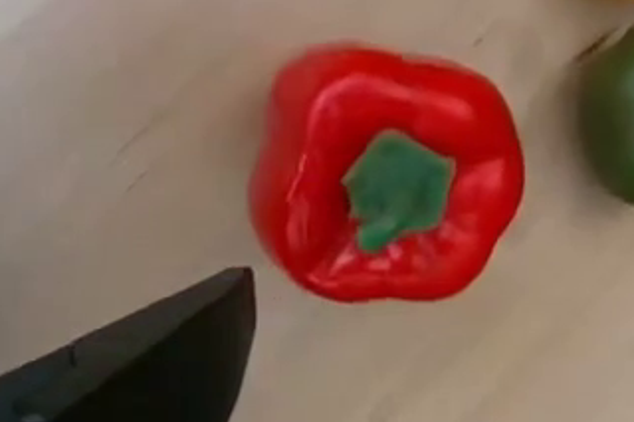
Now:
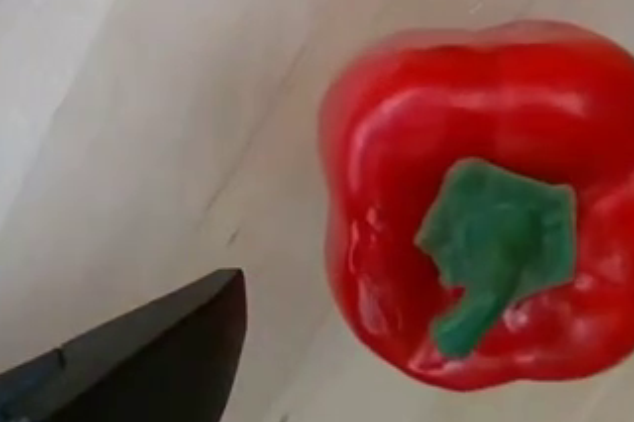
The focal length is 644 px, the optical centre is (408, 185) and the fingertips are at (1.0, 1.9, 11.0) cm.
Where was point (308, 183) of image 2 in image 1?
[215, 147]
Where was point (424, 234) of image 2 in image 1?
[350, 177]
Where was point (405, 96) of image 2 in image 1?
[356, 79]
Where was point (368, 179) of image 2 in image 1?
[318, 130]
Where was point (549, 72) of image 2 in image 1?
[453, 87]
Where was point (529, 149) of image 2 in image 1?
[434, 132]
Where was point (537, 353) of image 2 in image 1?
[405, 278]
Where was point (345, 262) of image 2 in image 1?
[284, 190]
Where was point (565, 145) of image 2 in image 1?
[456, 134]
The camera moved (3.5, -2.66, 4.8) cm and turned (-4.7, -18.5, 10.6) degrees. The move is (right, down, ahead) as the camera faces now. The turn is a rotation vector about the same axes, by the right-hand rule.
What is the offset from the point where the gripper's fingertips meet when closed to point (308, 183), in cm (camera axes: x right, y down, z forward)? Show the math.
Same point in image 1: (215, 147)
Lens distortion: small
Corrected for the turn = (215, 147) rotated by (4.7, 18.5, -10.6) degrees = (419, 112)
Parallax in x = 419 - 308 = 111 px
Pixels from centre = 419 - 408 = 11 px
Depth = (focal length * move right - pixels from centre * move ahead) / parallax = (644 * 3.5 - 11 * 4.8) / 111 = (2254 - 52.8) / 111 = 2201.2 / 111 = 19.8 cm
Right of the camera = (x - centre x) * depth / focal length = (308 - 408) * 19.8 / 644 = -3.1 cm
Down from the camera = (y - centre y) * depth / focal length = (183 - 185) * 19.8 / 644 = -0.1 cm
From the fingertips = (right, down, depth) - fingertips = (-3.1, -0.1, 19.8) - (1.0, 1.9, 11.0) = (-4.1, -2.0, 8.8) cm
Would the fingertips close on that exact spot? no
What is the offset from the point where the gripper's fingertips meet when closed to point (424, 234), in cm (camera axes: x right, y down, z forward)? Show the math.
Same point in image 1: (350, 177)
Lens distortion: small
Corrected for the turn = (350, 177) rotated by (4.7, 18.5, -10.6) degrees = (554, 114)
Parallax in x = 554 - 424 = 130 px
Pixels from centre = 554 - 408 = 146 px
Depth = (focal length * move right - pixels from centre * move ahead) / parallax = (644 * 3.5 - 146 * 4.8) / 130 = (2254 - 700.8) / 130 = 1553.2 / 130 = 11.9 cm
Right of the camera = (x - centre x) * depth / focal length = (424 - 408) * 11.9 / 644 = 0.3 cm
Down from the camera = (y - centre y) * depth / focal length = (234 - 185) * 11.9 / 644 = 0.9 cm
From the fingertips = (right, down, depth) - fingertips = (0.3, 0.9, 11.9) - (1.0, 1.9, 11.0) = (-0.7, -1.0, 0.9) cm
Would the fingertips close on that exact spot? maybe
